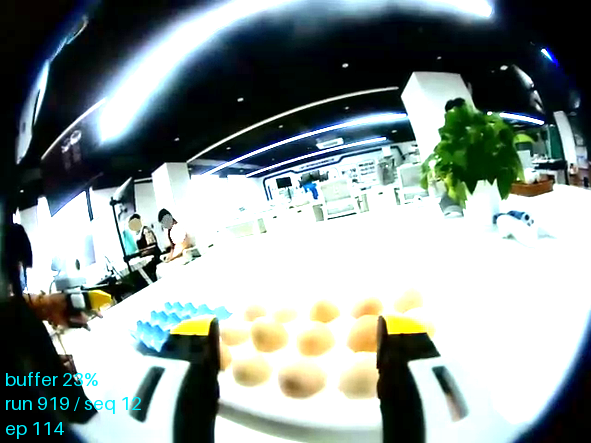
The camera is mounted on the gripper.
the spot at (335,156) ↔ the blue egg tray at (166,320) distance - 5.833 m
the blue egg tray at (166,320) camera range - 0.281 m
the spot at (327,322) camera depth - 0.210 m
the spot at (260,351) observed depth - 0.183 m
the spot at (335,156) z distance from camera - 5.447 m
